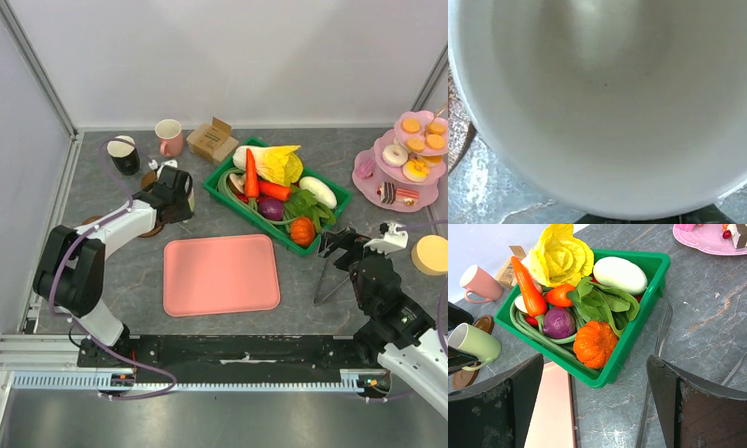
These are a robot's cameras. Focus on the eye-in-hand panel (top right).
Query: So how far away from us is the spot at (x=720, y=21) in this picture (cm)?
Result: Close to 13.2 cm.
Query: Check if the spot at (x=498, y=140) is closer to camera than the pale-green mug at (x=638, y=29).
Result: yes
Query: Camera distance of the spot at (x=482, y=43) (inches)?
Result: It's roughly 4.0 in from the lens.
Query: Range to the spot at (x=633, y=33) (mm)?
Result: I'd say 163 mm.
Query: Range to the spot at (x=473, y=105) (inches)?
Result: Its depth is about 3.7 in.
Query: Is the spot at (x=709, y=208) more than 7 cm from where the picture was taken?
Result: yes
